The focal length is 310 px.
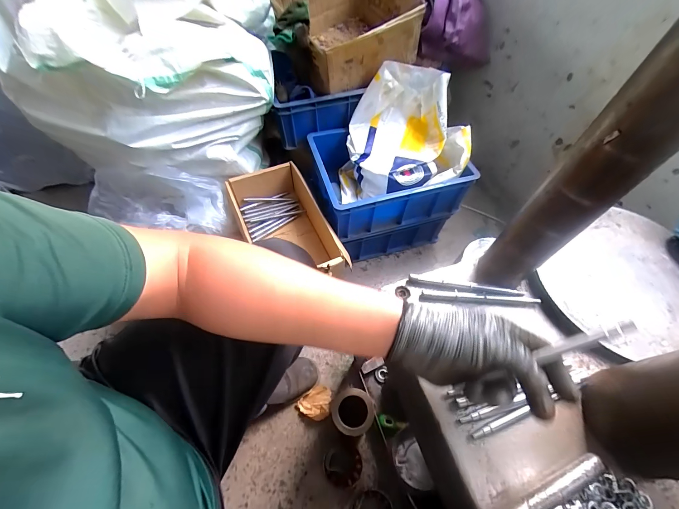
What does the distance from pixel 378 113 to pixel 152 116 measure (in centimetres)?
55.1

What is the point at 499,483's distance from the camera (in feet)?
1.078

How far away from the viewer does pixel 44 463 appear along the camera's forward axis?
8.05 inches

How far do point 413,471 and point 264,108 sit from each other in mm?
908

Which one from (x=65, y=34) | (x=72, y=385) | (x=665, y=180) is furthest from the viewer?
(x=665, y=180)

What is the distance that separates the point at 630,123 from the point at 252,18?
878 millimetres

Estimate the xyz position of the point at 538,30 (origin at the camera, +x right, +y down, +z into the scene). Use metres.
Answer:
(0.563, -0.635, 0.868)

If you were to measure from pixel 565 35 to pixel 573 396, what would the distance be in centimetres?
99.8

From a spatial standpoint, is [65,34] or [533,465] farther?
[65,34]

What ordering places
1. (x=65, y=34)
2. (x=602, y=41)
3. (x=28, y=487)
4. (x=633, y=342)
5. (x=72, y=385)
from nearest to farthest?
(x=28, y=487)
(x=72, y=385)
(x=633, y=342)
(x=65, y=34)
(x=602, y=41)

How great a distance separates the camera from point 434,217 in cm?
89.0

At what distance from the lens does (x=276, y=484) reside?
671 millimetres

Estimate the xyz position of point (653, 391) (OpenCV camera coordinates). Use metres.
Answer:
(0.310, 0.136, 0.303)

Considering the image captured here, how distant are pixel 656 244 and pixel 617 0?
0.665 metres

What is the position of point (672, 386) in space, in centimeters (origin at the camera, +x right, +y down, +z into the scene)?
(30.9, 12.3, 28.5)

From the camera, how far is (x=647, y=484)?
13.08 inches

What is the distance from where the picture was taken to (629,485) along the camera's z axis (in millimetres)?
329

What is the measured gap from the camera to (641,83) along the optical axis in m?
0.230

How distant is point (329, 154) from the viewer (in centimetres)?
92.1

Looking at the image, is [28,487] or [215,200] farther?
[215,200]

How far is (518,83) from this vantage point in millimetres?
968

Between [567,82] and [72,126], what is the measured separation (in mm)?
1256
